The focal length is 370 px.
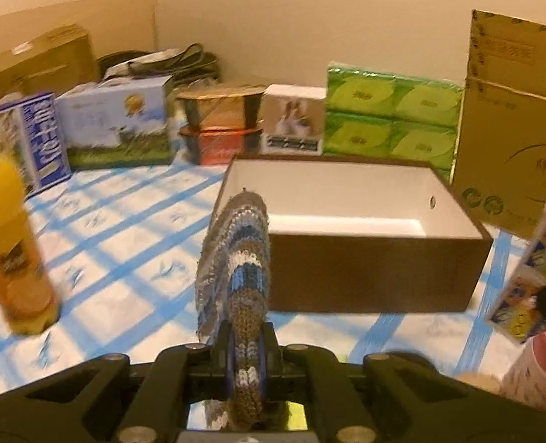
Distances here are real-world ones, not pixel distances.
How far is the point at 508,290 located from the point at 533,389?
141 mm

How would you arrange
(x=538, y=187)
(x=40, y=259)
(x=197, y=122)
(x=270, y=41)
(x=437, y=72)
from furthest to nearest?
(x=270, y=41) > (x=437, y=72) > (x=197, y=122) > (x=538, y=187) > (x=40, y=259)

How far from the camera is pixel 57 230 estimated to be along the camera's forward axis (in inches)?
24.30

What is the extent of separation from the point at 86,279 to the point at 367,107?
1.881 feet

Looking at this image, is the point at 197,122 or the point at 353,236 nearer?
the point at 353,236

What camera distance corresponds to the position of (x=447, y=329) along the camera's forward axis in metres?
0.429

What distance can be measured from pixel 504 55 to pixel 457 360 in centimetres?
49.9

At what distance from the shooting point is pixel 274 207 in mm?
656

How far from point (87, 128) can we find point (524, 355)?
3.058 ft

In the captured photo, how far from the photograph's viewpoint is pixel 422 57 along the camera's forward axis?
1.087 meters

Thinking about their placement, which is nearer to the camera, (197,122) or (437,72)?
(197,122)

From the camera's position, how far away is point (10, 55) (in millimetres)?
1043

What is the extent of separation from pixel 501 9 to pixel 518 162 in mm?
653

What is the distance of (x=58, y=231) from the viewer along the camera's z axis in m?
0.609

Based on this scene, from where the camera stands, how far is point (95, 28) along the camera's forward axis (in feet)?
4.696

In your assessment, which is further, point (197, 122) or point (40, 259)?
point (197, 122)

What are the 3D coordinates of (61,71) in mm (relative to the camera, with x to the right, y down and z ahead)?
(-773, -572, 1149)

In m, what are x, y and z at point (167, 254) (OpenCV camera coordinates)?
(-0.163, 0.050, 0.560)

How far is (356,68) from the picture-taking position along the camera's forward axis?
0.659 metres

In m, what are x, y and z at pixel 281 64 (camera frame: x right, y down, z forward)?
(0.038, -0.628, 1.409)

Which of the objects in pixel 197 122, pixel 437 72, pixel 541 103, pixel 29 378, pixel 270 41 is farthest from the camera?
pixel 270 41

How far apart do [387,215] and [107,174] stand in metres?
0.632

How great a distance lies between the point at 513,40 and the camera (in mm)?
483
